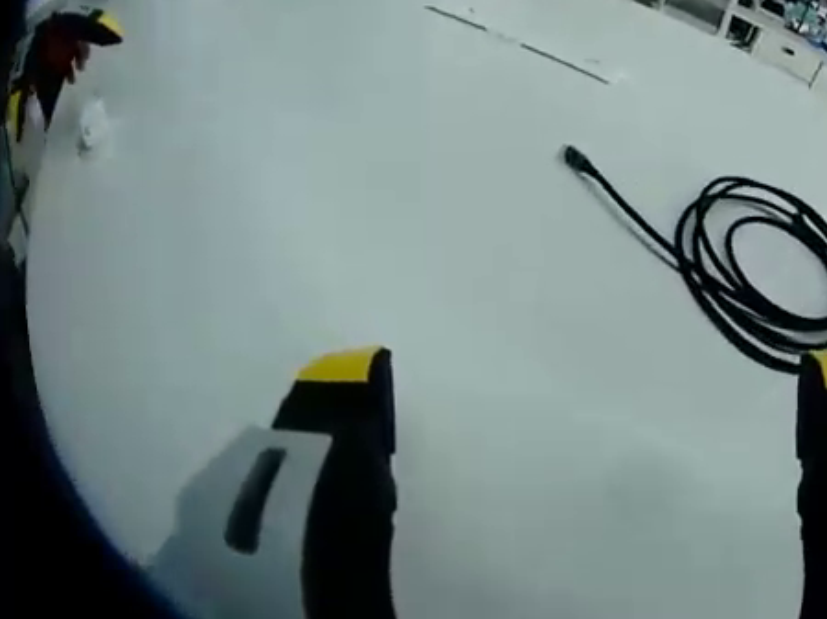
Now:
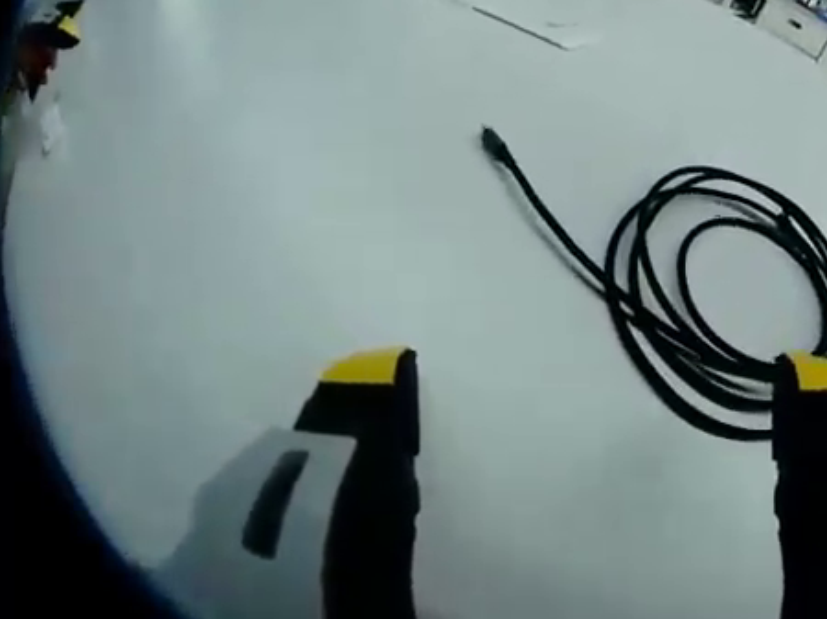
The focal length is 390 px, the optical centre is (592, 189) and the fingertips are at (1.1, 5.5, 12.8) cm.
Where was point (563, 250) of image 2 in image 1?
[643, 236]
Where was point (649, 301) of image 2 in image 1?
[712, 270]
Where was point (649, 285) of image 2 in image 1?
[711, 259]
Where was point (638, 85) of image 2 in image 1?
[668, 112]
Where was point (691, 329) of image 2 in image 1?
[747, 291]
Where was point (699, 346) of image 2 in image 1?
[754, 303]
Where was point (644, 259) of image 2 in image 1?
[704, 241]
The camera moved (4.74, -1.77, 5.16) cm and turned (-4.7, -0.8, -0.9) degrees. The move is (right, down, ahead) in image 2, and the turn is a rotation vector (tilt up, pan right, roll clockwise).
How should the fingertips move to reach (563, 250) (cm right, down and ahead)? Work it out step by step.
Match in image 1: (643, 236)
Lens distortion: small
Corrected for the turn = (643, 236) rotated by (4.7, 0.8, 0.9) degrees = (648, 205)
Shift in x = 648 - 563 = 85 px
Pixels from centre = 648 - 592 = 56 px
Depth = (focal length × move right - pixels from centre × move ahead) / shift = (390 × 4.74 - 56 × 5.16) / 85 = (1848.6 - 288.96) / 85 = 1559.64 / 85 = 18.3 cm
Right of the camera = (x - centre x) × depth / focal length = (563 - 592) × 18.3 / 390 = -1.4 cm
Down from the camera = (y - centre y) × depth / focal length = (250 - 189) × 18.3 / 390 = 2.9 cm
From the fingertips = (right, down, depth) - fingertips = (-1.4, 2.9, 18.3) - (1.1, 5.5, 12.8) = (-2.5, -2.6, 5.5) cm
If I closed now, would that point be between the fingertips? no
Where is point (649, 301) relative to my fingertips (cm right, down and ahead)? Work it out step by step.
Match in image 1: (712, 270)
Lens distortion: small
Corrected for the turn = (712, 270) rotated by (4.7, 0.8, 0.9) degrees = (715, 239)
Shift in x = 715 - 649 = 66 px
Pixels from centre = 715 - 592 = 123 px
Depth = (focal length × move right - pixels from centre × move ahead) / shift = (390 × 4.74 - 123 × 5.16) / 66 = (1848.6 - 634.68) / 66 = 1213.92 / 66 = 18.4 cm
Right of the camera ≈ 2.8 cm
Down from the camera ≈ 5.5 cm
From the fingertips = (right, down, depth) - fingertips = (2.8, 5.5, 18.4) - (1.1, 5.5, 12.8) = (1.7, 0.0, 5.6) cm
If I closed now, would that point be between the fingertips? no
